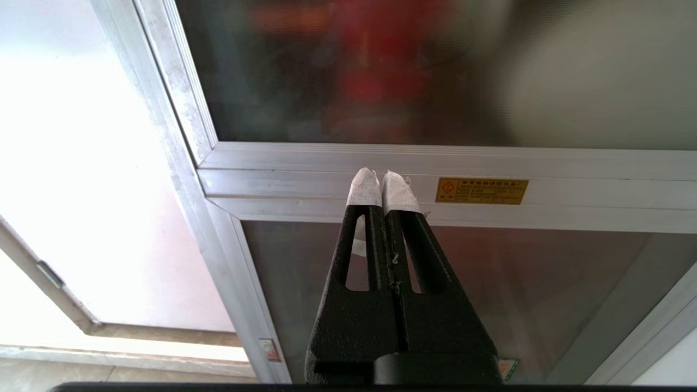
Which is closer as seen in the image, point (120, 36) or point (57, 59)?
point (120, 36)

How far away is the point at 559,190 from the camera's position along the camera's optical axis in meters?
0.368

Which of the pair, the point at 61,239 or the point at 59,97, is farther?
the point at 61,239

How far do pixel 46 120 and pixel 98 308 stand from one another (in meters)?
0.661

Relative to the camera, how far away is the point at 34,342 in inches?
45.73

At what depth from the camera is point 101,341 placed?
1.119m

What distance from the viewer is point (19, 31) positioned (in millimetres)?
537

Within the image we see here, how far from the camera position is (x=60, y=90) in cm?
59.4

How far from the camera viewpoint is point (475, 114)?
0.333 m

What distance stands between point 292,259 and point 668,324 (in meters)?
0.521

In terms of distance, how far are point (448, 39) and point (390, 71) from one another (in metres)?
0.054

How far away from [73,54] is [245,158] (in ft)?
1.333

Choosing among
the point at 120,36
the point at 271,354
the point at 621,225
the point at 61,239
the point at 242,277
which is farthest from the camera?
the point at 61,239

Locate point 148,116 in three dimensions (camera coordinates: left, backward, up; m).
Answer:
(0.203, -0.355, 0.081)

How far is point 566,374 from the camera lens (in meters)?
0.610

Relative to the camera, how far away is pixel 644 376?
561 millimetres

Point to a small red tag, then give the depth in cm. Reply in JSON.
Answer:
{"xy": [268, 349], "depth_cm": 64.6}

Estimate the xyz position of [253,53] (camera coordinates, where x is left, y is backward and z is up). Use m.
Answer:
(0.085, -0.312, 0.127)
